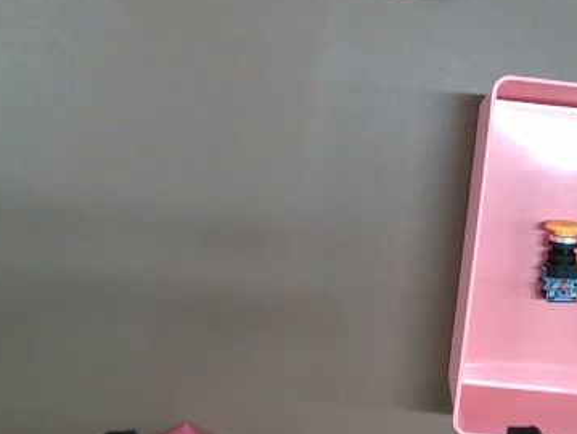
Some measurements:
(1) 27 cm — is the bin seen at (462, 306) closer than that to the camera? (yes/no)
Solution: No
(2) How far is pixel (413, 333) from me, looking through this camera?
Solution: 64.0 cm
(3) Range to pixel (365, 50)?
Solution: 61.0 cm
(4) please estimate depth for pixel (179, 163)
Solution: 64.6 cm
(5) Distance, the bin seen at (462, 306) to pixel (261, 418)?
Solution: 24.8 cm
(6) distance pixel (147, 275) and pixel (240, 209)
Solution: 11.9 cm
